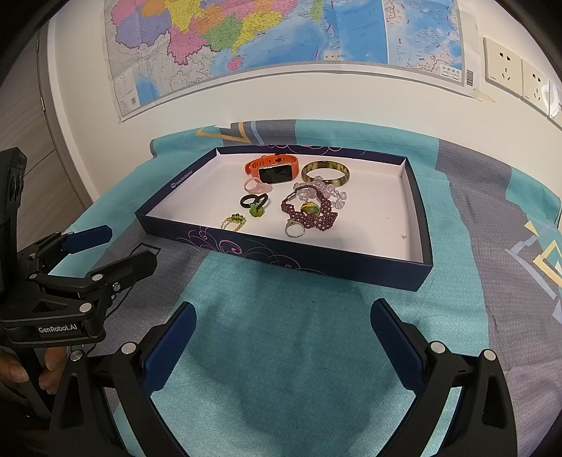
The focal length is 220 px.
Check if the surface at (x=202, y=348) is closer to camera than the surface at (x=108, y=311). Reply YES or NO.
YES.
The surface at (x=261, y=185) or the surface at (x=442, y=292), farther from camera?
The surface at (x=261, y=185).
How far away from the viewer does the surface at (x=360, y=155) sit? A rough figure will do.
26 cm.
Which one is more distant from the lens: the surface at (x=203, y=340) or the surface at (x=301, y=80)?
The surface at (x=301, y=80).
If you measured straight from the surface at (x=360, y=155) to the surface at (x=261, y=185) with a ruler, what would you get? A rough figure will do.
14 cm.
